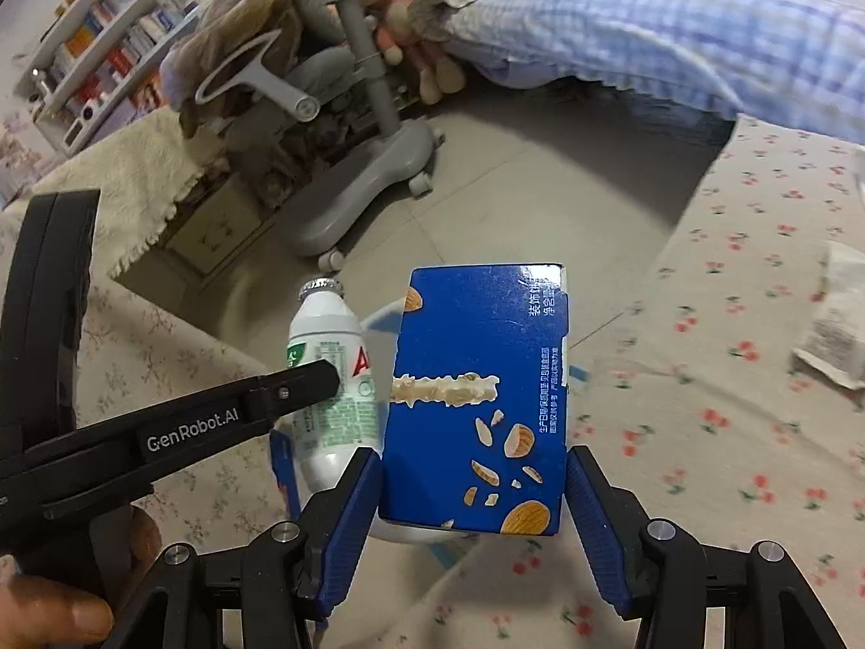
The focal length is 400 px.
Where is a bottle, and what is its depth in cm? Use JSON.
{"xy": [330, 428], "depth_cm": 17.7}
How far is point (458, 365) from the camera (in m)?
0.123
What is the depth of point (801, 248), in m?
0.182
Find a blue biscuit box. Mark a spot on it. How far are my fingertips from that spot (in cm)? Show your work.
Where the fingertips would meet: at (477, 464), depth: about 12.9 cm
Blue biscuit box: at (472, 446), depth: about 11.6 cm
Ahead = object depth - fingertip depth = 11.6 - 12.9 = -1.3 cm
Right of the fingertips: about -0.2 cm
Down from the fingertips: about -0.9 cm
Straight-line distance = sqrt(ahead^2 + right^2 + down^2) = sqrt((-1.3)^2 + (-0.2)^2 + (-0.9)^2) = 1.6 cm
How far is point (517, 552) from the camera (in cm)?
17.5
